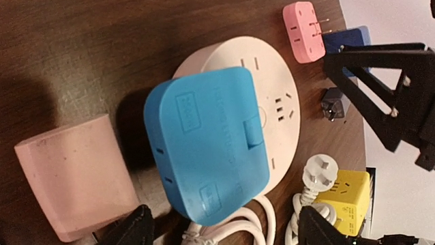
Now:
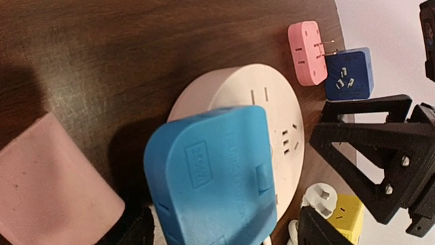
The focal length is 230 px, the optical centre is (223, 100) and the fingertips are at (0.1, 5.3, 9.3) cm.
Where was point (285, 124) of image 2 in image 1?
[278, 92]
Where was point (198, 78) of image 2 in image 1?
[195, 52]
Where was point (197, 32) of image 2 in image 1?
[193, 13]
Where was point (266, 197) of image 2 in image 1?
[256, 152]
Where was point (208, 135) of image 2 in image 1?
[196, 87]
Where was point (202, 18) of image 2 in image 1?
[198, 0]
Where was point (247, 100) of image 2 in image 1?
[236, 65]
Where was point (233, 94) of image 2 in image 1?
[224, 61]
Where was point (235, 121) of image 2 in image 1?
[222, 78]
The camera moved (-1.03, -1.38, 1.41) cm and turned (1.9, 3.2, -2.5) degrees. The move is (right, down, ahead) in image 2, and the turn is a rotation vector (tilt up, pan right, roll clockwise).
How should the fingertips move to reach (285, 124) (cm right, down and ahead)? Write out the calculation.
Same point in image 1: (278, 92)
Lens distortion: small
Corrected for the turn = (278, 92) rotated by (-1.9, -3.2, 2.5) degrees = (265, 102)
Parallax in y = 102 - 124 = -22 px
Pixels from centre = 102 - 100 = 2 px
Depth = (focal length · move down - pixels from centre · move ahead) / parallax = (230 · (-1.38) - 2 · 1.41) / (-22) = (-317.4 - 2.82) / (-22) = -320.22 / (-22) = 14.6 cm
Right of the camera = (x - centre x) · depth / focal length = (285 - 223) · 14.6 / 230 = 3.9 cm
Down from the camera = (y - centre y) · depth / focal length = (124 - 100) · 14.6 / 230 = 1.5 cm
From the fingertips = (right, down, depth) - fingertips = (3.9, 1.5, 14.6) - (0.1, 5.3, 9.3) = (3.8, -3.8, 5.3) cm
If I closed now, would that point be between the fingertips? no
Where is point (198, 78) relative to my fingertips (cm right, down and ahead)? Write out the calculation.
Same point in image 1: (195, 52)
Lens distortion: small
Corrected for the turn = (195, 52) rotated by (-1.9, -3.2, 2.5) degrees = (184, 58)
Parallax in y = 58 - 78 = -20 px
Pixels from centre = 58 - 100 = -42 px
Depth = (focal length · move down - pixels from centre · move ahead) / parallax = (230 · (-1.38) - (-42) · 1.41) / (-20) = (-317.4 - (-59.22)) / (-20) = -258.18 / (-20) = 12.9 cm
Right of the camera = (x - centre x) · depth / focal length = (198 - 223) · 12.9 / 230 = -1.4 cm
Down from the camera = (y - centre y) · depth / focal length = (78 - 100) · 12.9 / 230 = -1.2 cm
From the fingertips = (right, down, depth) - fingertips = (-1.4, -1.2, 12.9) - (0.1, 5.3, 9.3) = (-1.5, -6.5, 3.6) cm
If I closed now, would that point be between the fingertips? no
